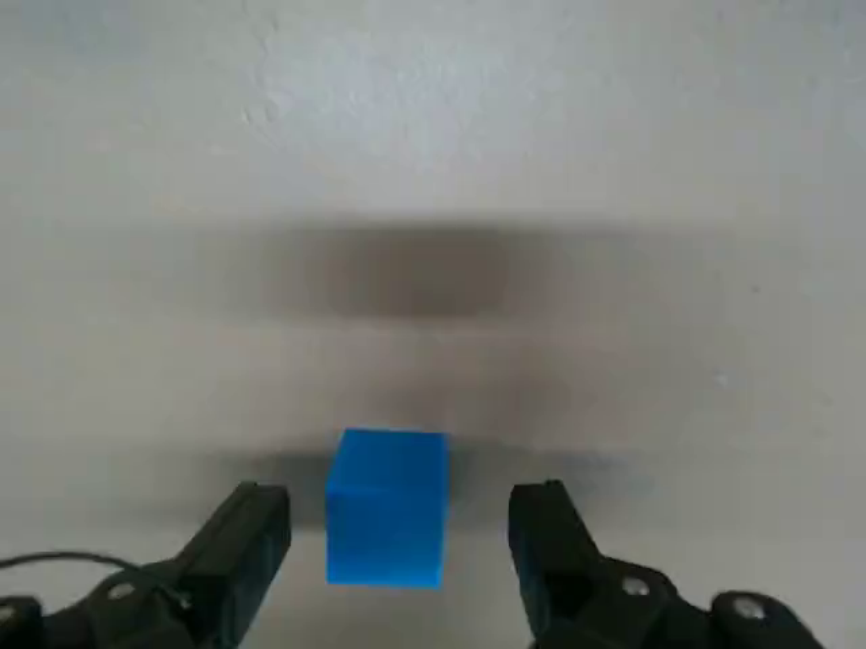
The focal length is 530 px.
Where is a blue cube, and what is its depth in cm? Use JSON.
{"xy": [389, 507], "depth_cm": 14.4}
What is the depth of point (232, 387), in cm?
17.3
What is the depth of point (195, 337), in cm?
16.8
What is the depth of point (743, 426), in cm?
17.9
